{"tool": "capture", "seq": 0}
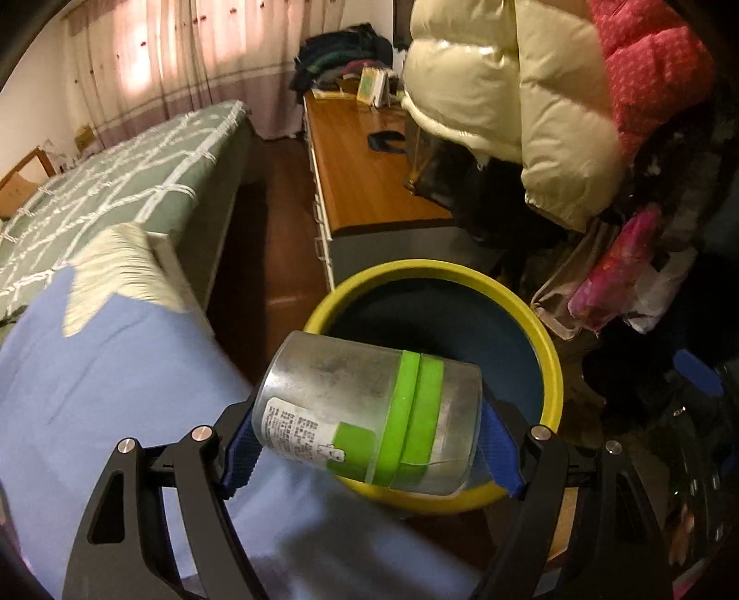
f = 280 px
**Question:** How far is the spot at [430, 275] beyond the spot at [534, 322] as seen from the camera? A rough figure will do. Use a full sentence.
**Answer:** The depth of the spot at [430, 275] exceeds that of the spot at [534, 322] by 2 inches.

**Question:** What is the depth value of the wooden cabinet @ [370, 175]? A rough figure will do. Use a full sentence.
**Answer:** Measured from the camera, the wooden cabinet @ [370, 175] is 26 inches away.

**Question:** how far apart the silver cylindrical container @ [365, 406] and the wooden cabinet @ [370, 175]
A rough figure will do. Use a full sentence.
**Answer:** The actual distance between the silver cylindrical container @ [365, 406] and the wooden cabinet @ [370, 175] is close to 27 inches.

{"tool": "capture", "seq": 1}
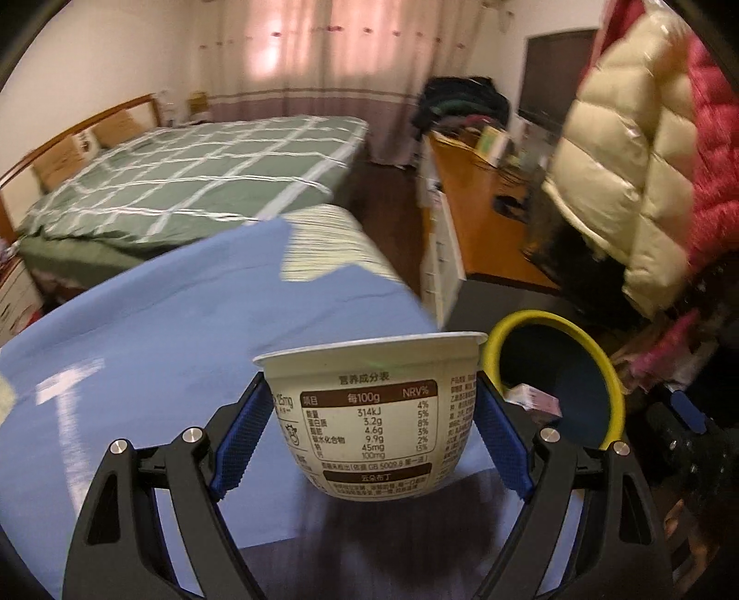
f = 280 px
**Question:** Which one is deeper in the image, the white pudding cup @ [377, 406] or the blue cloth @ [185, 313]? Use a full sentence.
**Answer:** Checking the blue cloth @ [185, 313] against the white pudding cup @ [377, 406], the farther from the camera turns out to be the blue cloth.

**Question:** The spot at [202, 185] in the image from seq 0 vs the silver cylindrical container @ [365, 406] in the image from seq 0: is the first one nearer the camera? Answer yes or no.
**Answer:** no

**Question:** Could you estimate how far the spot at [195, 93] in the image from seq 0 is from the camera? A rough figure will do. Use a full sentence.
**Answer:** Seen from the camera, the spot at [195, 93] in the image from seq 0 lies at a depth of 68 inches.

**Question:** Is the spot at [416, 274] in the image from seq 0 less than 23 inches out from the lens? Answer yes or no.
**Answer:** yes

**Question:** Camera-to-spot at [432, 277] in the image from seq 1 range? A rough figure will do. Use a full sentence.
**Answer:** The camera depth at the spot at [432, 277] in the image from seq 1 is 41 inches.

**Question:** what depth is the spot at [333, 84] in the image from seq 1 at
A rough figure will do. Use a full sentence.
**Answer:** The spot at [333, 84] in the image from seq 1 is at a depth of 85 inches.

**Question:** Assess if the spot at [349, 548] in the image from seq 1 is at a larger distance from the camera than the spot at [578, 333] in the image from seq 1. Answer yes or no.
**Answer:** no

